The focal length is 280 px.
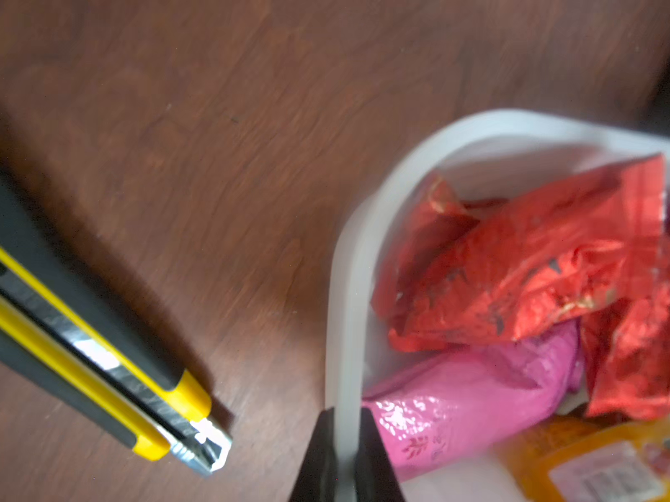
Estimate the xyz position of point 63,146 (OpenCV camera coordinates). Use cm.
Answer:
(-9.9, -3.6, 10.8)

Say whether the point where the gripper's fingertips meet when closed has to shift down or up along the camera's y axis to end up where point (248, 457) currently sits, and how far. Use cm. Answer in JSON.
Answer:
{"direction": "down", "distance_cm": 4.2}

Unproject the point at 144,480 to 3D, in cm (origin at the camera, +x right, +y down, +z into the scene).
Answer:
(-8.5, 9.7, 12.8)

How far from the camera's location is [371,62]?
0.130 meters

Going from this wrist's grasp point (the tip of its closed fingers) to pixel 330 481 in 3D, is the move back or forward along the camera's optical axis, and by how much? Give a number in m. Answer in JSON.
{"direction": "back", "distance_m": 0.031}

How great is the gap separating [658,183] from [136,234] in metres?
0.170

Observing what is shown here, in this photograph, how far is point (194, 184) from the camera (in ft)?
0.390

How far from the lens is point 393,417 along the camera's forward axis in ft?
0.368

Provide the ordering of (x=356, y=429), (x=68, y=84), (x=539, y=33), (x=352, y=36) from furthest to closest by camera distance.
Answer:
(x=539, y=33)
(x=352, y=36)
(x=68, y=84)
(x=356, y=429)

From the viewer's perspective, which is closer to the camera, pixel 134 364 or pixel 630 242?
pixel 630 242

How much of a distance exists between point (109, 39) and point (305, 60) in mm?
71

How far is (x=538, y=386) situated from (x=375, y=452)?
97 millimetres

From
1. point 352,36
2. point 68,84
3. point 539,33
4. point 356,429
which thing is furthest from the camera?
point 539,33

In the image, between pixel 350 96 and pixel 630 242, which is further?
pixel 350 96

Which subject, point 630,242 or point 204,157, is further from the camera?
point 204,157

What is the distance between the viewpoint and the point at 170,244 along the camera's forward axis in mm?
119

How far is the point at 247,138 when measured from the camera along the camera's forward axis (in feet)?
0.399

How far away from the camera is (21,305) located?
0.099 meters

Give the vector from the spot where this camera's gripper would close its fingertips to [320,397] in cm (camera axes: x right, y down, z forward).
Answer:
(-1.2, 1.8, 4.8)

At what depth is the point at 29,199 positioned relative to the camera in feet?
0.336

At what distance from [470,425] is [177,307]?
0.134 meters

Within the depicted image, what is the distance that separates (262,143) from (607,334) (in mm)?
169

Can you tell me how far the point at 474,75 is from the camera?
143 mm

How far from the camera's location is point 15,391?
113mm

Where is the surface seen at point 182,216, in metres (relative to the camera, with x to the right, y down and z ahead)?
(-0.062, -0.013, 0.119)

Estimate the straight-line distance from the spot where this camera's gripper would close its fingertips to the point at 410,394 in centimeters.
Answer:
3.4
